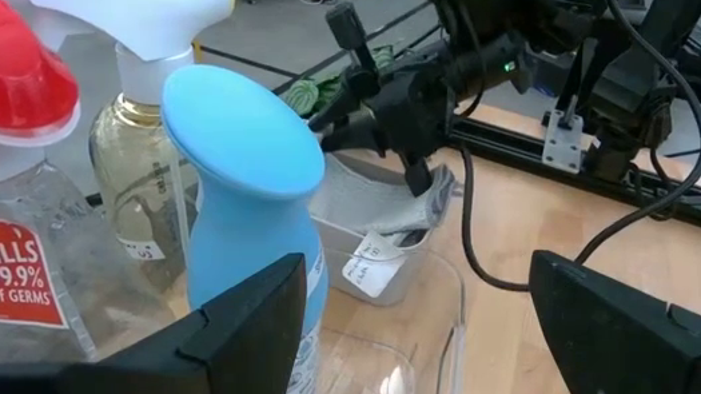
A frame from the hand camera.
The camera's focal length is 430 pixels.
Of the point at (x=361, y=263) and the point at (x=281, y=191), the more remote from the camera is the point at (x=361, y=263).
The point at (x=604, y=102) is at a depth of 50.1 centimeters.
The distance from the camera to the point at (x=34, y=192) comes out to 15.8 centimeters.
